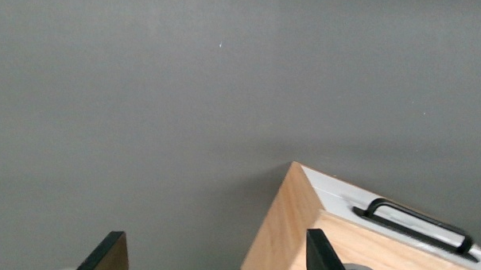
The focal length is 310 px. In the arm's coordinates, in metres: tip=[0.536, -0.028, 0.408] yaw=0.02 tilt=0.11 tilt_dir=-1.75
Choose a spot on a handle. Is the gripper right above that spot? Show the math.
Handle: pixel (423, 217)
Spot straight below the gripper: (236, 122)
Gap right in the image ≈ 0.277 m
Gap up in the image ≈ -0.124 m
Image right, in the arm's axes = (cos(yaw), sin(yaw)) = (cos(0.02), sin(0.02)) = (1.000, 0.020)
Image up, in the arm's axes = (-sin(yaw), cos(yaw)) = (-0.020, 1.000)
Move = gap right × image right + gap up × image up = 0.277 × (1.000, 0.020) + (-0.124) × (-0.020, 1.000) = (0.279, -0.118) m
Target = tip + move = (0.536, -0.028) + (0.279, -0.118) = (0.815, -0.146) m
Length of the move = √(0.279² + (-0.118)²) = 0.303 m
Lined up (within 0.02 m)? 0.303 ≥ 0.02, so no
